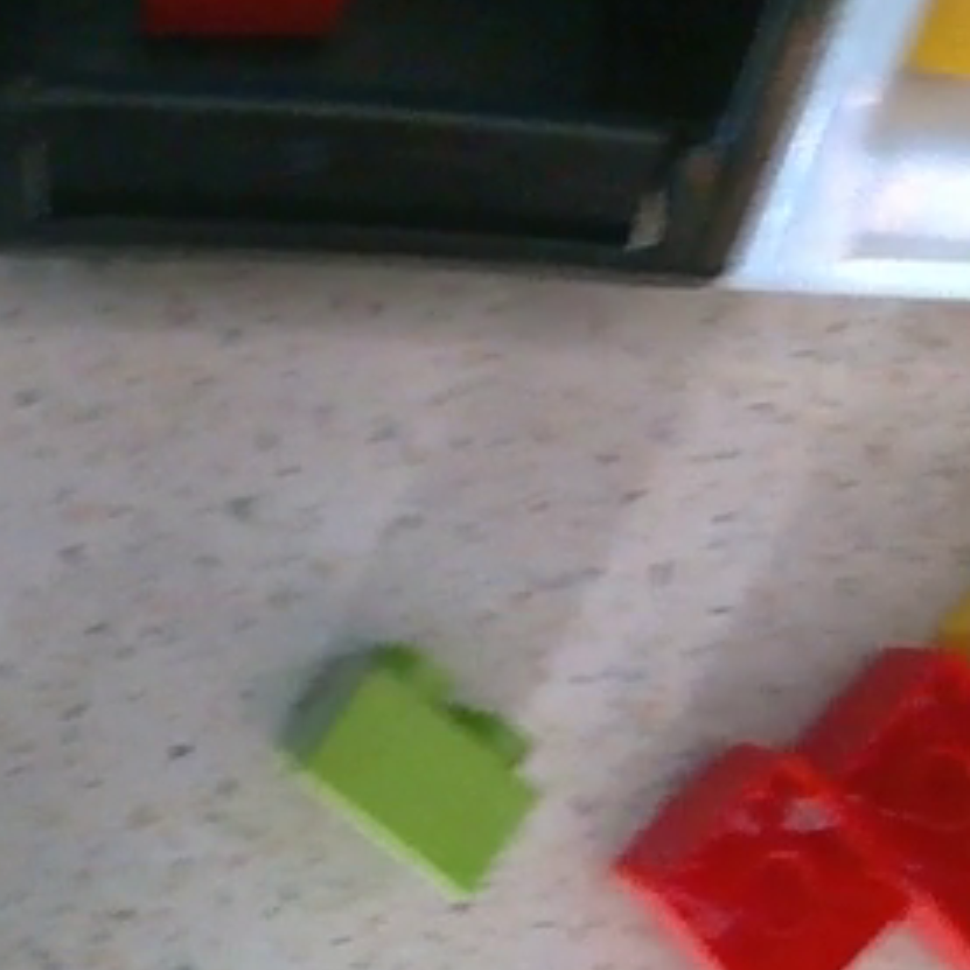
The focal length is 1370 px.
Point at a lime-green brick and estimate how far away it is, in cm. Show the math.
Pixel: (414, 761)
Edges: (364, 828), (460, 707)
Apparent size = √((460 − 364)² + (828 − 707)²) = 154 px
Actual size ≈ 2.2 cm
Distance = focal length × actual size ÷ apparent size = 1370 × 2.2 ÷ 154 = 19.6 cm
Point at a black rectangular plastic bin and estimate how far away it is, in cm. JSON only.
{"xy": [569, 110], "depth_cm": 19.5}
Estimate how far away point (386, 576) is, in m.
0.227
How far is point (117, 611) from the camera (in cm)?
21.9
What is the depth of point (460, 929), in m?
0.223
